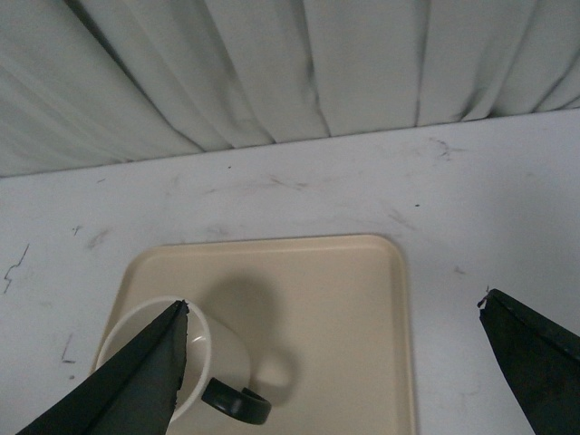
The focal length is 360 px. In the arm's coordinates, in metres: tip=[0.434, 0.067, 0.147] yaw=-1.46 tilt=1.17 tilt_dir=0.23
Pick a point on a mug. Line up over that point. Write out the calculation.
Mug: at (216, 373)
Where the gripper would land: (377, 419)
Error right in the picture ≈ -0.102 m
Error up in the picture ≈ 0.020 m
Picture right, in the arm's axes = (cos(yaw), sin(yaw)) = (cos(-1.46), sin(-1.46)) = (0.111, -0.994)
Picture up, in the arm's axes = (-sin(yaw), cos(yaw)) = (0.994, 0.111)
Move = error right × picture right + error up × picture up = -0.102 × (0.111, -0.994) + 0.020 × (0.994, 0.111) = (0.009, 0.104) m
Target = tip + move = (0.434, 0.067) + (0.009, 0.104) = (0.443, 0.171) m
Distance to move = √(0.009² + 0.104²) = 0.104 m
Lined up to begin with (within 0.02 m)? 0.104 ≥ 0.02, so no
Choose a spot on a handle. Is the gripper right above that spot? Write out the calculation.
Handle: at (246, 407)
Where the gripper would land: (377, 419)
Error right in the picture ≈ -0.081 m
Error up in the picture ≈ 0.000 m
Picture right, in the arm's axes = (cos(yaw), sin(yaw)) = (cos(-1.46), sin(-1.46)) = (0.111, -0.994)
Picture up, in the arm's axes = (-sin(yaw), cos(yaw)) = (0.994, 0.111)
Move = error right × picture right + error up × picture up = -0.081 × (0.111, -0.994) + 0.000 × (0.994, 0.111) = (-0.009, 0.081) m
Target = tip + move = (0.434, 0.067) + (-0.009, 0.081) = (0.425, 0.148) m
Distance to move = √((-0.009)² + 0.081²) = 0.081 m
Lined up (within 0.02 m)? 0.081 ≥ 0.02, so no
